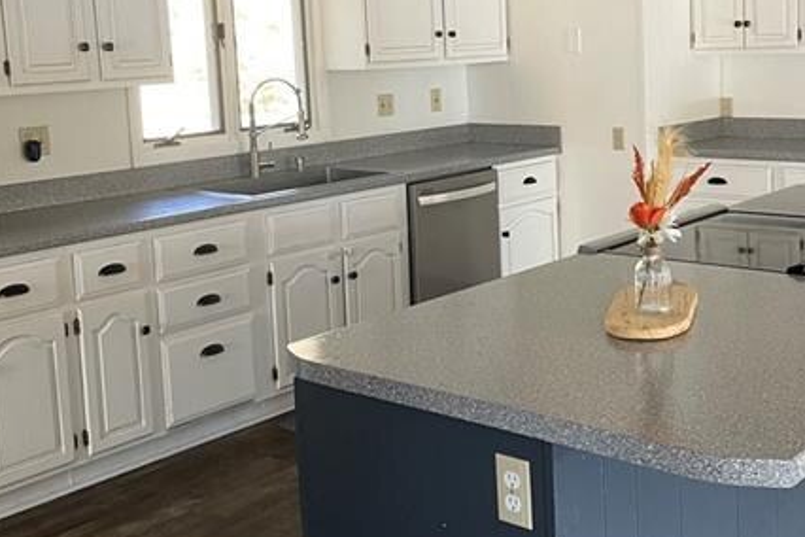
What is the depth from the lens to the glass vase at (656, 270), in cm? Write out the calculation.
Opposite edges: (654, 235), (654, 315)
True size across the line of sight ≈ 16.0 cm
Size in pixels = 315 − 235 = 80 px
Focal length ≈ 1090 px
Depth = focal length × true size ÷ size in pixels = 1090 × 16.0 ÷ 80 = 218.0 cm
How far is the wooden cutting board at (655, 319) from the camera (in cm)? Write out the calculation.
Opposite edges: (605, 317), (696, 311)
True size across the line of sight ≈ 18.1 cm
Size in pixels = √((696 − 605)² + (317 − 311)²) = 91 px
Depth = focal length × true size ÷ size in pixels = 1090 × 18.1 ÷ 91 = 216.8 cm
